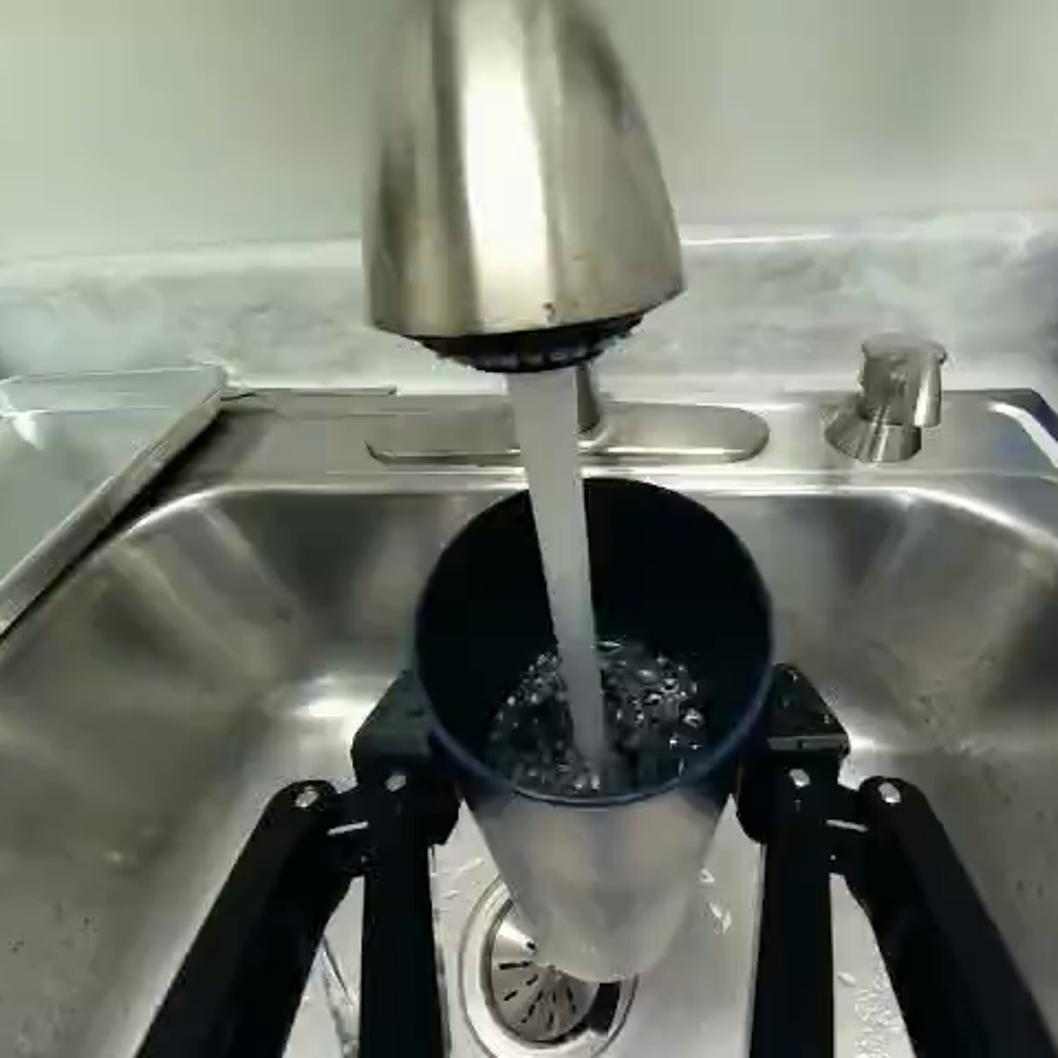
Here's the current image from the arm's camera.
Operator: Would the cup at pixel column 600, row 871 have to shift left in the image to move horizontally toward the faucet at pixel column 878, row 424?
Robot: No.
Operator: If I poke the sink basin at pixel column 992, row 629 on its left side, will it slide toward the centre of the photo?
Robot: No.
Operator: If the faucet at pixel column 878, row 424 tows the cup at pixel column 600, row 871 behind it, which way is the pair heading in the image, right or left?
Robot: Right.
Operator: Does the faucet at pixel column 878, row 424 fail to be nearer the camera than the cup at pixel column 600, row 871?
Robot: Yes.
